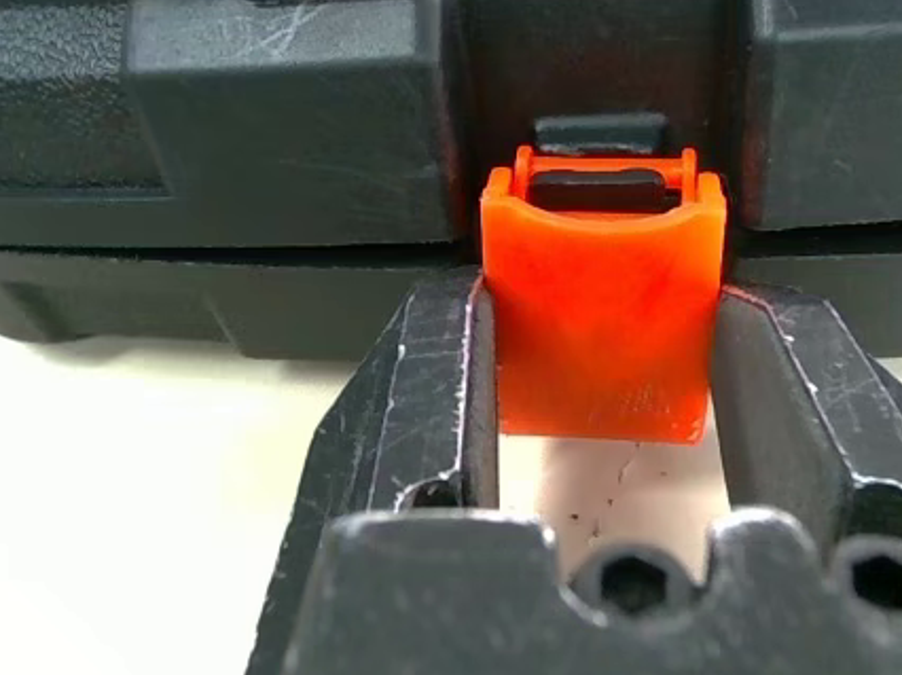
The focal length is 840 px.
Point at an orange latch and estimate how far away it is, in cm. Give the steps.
Pixel: (604, 246)
Edge pixels: (492, 291), (716, 297)
Size in pixels = sqrt((716 - 492)^2 + (297 - 291)^2) = 224 px
Real size: about 2.6 cm
Depth = focal length * real size / size in pixels = 840 * 2.6 / 224 = 9.8 cm
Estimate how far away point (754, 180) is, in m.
0.10
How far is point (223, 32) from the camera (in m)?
0.09
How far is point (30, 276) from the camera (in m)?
0.12
